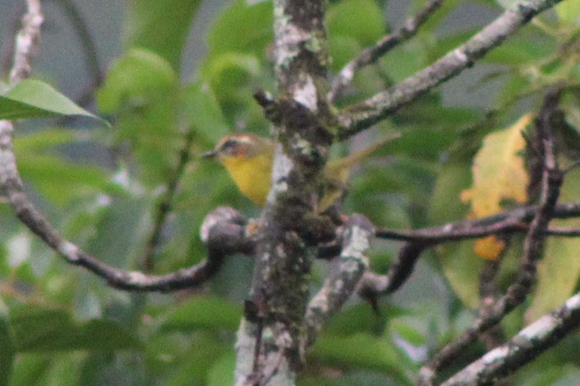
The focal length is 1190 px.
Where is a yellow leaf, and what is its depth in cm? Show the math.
Location: (498, 178)
Endpoints: (480, 255), (524, 115)
Size in pixels = sqrt((524 - 480)^2 + (255 - 115)^2) = 147 px
Physical size ≈ 8.5 cm
Depth = focal length * physical size / size in pixels = 1190 * 8.5 / 147 = 68.8 cm
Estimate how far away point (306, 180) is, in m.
0.513
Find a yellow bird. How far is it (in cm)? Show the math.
Location: (259, 164)
Endpoints: (201, 155), (397, 136)
Size in pixels = sqrt((397 - 201)^2 + (155 - 136)^2) = 197 px
Physical size ≈ 13.4 cm
Depth = focal length * physical size / size in pixels = 1190 * 13.4 / 197 = 80.9 cm
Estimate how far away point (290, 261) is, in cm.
50.8
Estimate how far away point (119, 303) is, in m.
0.712
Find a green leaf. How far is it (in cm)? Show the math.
Location: (461, 251)
Endpoints: (445, 165), (467, 305)
Size in pixels = sqrt((467 - 445)^2 + (305 - 165)^2) = 142 px
Physical size ≈ 8.4 cm
Depth = focal length * physical size / size in pixels = 1190 * 8.4 / 142 = 70.4 cm
